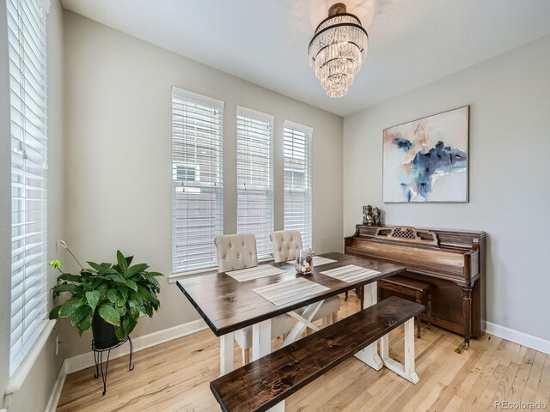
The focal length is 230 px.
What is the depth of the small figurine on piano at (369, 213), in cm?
350.2
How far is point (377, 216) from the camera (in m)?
3.455
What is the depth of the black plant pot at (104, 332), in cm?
174.4
